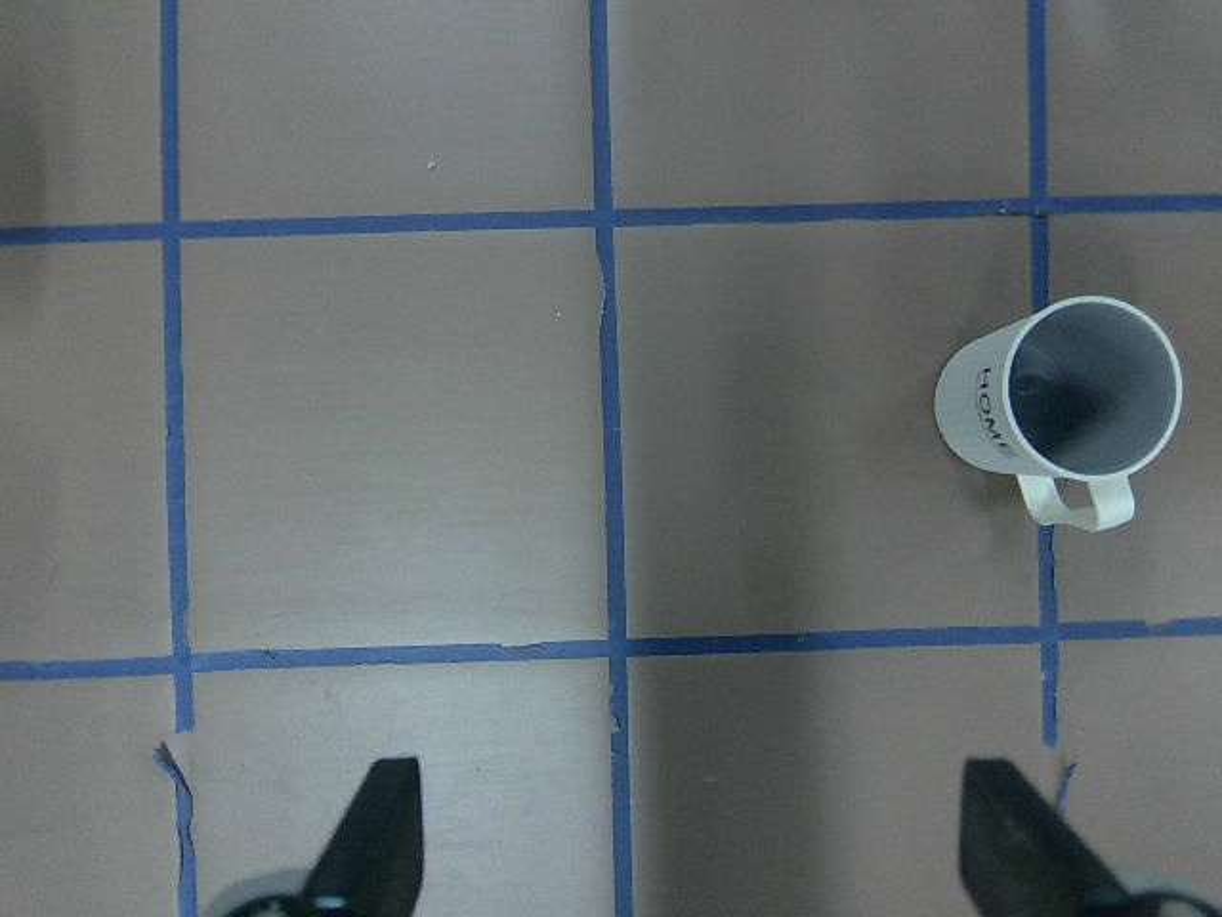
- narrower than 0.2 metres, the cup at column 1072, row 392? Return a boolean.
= True
